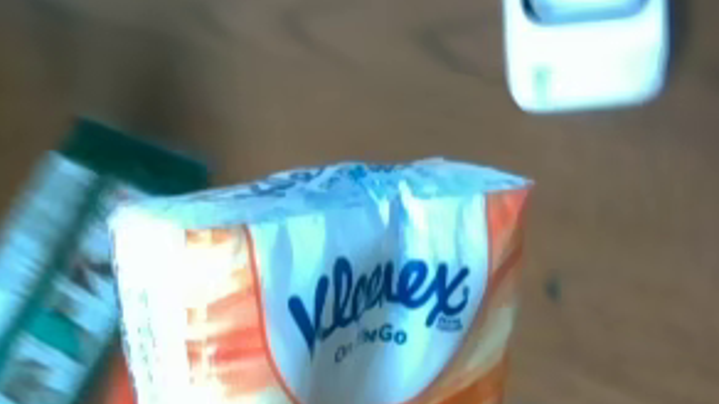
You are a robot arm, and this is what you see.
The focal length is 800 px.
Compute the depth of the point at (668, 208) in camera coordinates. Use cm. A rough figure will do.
52
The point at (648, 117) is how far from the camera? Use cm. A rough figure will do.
55
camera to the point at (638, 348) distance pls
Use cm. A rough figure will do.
49
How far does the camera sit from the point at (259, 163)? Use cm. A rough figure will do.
59
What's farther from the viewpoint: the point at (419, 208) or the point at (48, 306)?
point at (48, 306)
